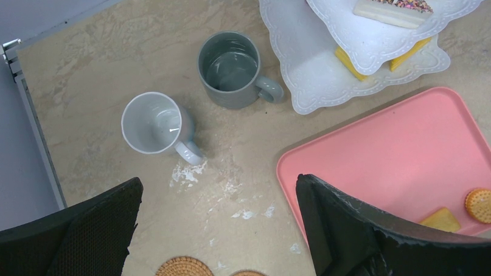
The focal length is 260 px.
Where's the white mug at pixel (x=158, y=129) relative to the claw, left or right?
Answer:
left
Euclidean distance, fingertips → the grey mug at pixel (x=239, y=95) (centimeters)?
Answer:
24.0
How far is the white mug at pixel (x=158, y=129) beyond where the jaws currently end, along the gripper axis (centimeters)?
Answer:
22.6
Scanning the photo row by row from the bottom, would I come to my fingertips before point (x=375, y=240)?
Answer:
no
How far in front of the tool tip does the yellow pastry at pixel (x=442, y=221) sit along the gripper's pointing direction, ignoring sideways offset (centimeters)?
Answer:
8.4
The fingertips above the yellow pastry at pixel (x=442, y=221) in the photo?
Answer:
yes
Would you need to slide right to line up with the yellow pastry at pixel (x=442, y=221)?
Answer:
yes
